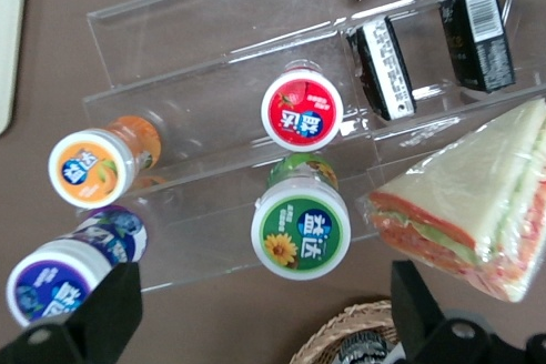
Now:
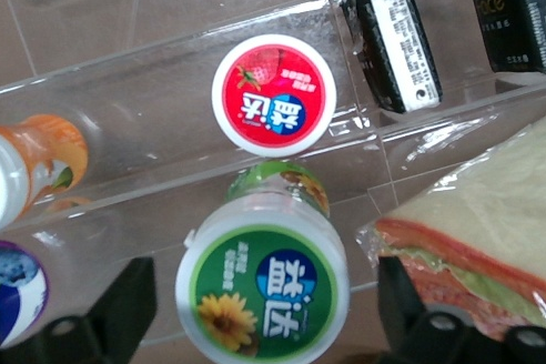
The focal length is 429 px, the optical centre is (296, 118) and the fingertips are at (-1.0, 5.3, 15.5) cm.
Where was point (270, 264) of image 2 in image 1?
[305, 217]
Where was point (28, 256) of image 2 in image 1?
[134, 216]
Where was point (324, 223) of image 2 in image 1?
[335, 194]
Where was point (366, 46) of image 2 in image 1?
[364, 72]
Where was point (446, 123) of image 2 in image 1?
[420, 127]
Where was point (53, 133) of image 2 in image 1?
[140, 131]
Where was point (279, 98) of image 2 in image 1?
[305, 113]
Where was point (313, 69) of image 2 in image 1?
[328, 95]
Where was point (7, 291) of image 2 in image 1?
[128, 237]
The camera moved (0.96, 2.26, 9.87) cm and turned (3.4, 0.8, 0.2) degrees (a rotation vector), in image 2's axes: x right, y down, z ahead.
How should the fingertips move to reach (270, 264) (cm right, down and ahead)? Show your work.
Match in image 1: (305, 217)
Lens distortion: small
With the camera's turn undone = (305, 217) rotated by (-3.4, -0.8, -0.2) degrees = (299, 244)
Parallax in x = 299 - 270 = 29 px
Pixels from centre = 299 - 296 = 3 px
Depth = (focal length * move right - pixels from centre * move ahead) / parallax = (429 * 0.96 - 3 * 9.87) / 29 = (411.84 - 29.61) / 29 = 382.23 / 29 = 13.2 cm
Right of the camera = (x - centre x) * depth / focal length = (270 - 296) * 13.2 / 429 = -0.8 cm
Down from the camera = (y - centre y) * depth / focal length = (264 - 118) * 13.2 / 429 = 4.5 cm
From the fingertips = (right, down, depth) - fingertips = (-0.8, 4.5, 13.2) - (-1.0, 5.3, 15.5) = (0.2, -0.8, -2.3) cm
Between the fingers? maybe
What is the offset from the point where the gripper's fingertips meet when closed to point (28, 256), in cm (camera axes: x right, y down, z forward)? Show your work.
Match in image 1: (134, 216)
Lens distortion: small
With the camera's turn undone = (134, 216) rotated by (-3.4, -0.8, -0.2) degrees = (125, 244)
Parallax in x = 125 - 28 = 97 px
Pixels from centre = 125 - 296 = -171 px
Depth = (focal length * move right - pixels from centre * move ahead) / parallax = (429 * 0.96 - (-171) * 9.87) / 97 = (411.84 - (-1687.77)) / 97 = 2099.61 / 97 = 21.6 cm
Right of the camera ~ -13.7 cm
Down from the camera ~ 7.1 cm
From the fingertips = (right, down, depth) - fingertips = (-13.7, 7.1, 21.6) - (-1.0, 5.3, 15.5) = (-12.7, 1.8, 6.1) cm
Between the fingers? no
